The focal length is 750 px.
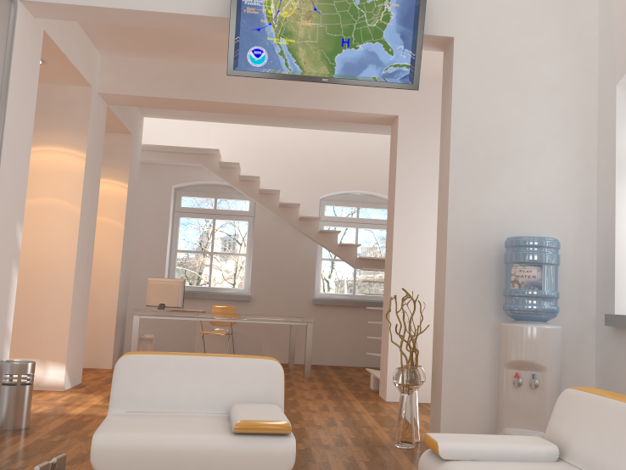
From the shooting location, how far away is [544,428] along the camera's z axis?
488cm

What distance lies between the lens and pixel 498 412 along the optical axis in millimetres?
5087

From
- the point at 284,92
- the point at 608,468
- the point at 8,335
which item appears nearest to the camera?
the point at 608,468

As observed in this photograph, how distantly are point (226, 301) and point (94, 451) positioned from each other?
8240 millimetres

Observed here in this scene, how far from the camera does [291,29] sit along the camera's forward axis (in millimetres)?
5312

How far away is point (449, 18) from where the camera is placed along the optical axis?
554 cm

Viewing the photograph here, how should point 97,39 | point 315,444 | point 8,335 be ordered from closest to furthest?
point 315,444 < point 8,335 < point 97,39

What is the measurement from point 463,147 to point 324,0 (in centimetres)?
146

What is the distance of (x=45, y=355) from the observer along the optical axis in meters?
7.37

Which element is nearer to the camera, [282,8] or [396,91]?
[282,8]

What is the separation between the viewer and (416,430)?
5523 millimetres

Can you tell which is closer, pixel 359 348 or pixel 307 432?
pixel 307 432

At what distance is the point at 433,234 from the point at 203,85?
288 cm

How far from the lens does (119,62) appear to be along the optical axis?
309 inches

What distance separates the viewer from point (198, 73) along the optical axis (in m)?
7.88

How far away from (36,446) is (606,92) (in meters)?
4.57

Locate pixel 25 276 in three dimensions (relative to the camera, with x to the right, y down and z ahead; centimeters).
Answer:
(-278, 40, 742)

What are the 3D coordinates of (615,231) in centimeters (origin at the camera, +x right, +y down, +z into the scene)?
(211, -3, 516)

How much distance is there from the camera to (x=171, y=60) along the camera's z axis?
310 inches

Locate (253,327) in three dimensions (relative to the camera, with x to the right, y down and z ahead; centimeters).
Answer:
(-91, 140, 1161)

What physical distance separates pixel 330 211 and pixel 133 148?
4853 millimetres

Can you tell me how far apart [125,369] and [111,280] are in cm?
582

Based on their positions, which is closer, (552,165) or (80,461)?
(80,461)
